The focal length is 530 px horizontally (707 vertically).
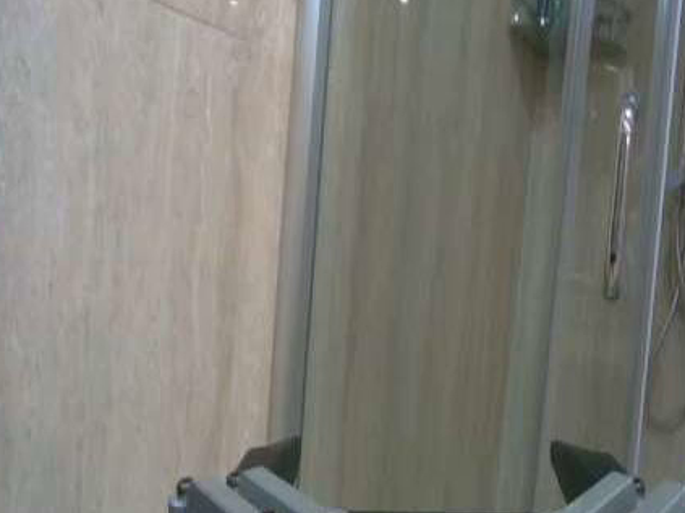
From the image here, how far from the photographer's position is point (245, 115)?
670mm

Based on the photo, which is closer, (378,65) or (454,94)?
(454,94)

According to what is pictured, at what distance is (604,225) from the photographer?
48.7 cm

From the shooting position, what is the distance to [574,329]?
0.50 metres

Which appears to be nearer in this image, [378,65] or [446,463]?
[446,463]

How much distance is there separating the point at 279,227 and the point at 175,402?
0.686 ft

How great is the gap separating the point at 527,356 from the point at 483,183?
14.6 cm

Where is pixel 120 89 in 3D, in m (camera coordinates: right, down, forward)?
(-0.217, -0.124, 0.560)

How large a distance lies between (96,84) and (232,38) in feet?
0.55

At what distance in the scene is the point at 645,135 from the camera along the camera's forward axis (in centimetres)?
48.7

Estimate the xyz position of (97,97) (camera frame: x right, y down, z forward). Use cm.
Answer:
(-23.3, -11.5, 54.6)

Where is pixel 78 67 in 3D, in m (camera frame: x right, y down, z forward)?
(-0.244, -0.133, 0.532)

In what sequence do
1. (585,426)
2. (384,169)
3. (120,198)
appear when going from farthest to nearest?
(384,169)
(120,198)
(585,426)

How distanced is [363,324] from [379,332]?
0.03 metres

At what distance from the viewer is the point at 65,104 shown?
0.53 m

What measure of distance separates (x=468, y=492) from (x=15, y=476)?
44.2 cm

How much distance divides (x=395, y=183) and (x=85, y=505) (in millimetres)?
419

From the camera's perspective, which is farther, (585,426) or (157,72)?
(157,72)

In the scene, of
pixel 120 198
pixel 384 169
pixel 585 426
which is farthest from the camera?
pixel 384 169

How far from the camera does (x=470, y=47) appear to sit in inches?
22.50

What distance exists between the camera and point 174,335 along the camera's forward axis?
24.34 inches

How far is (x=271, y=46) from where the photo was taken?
0.69m

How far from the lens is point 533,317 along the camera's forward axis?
526 millimetres
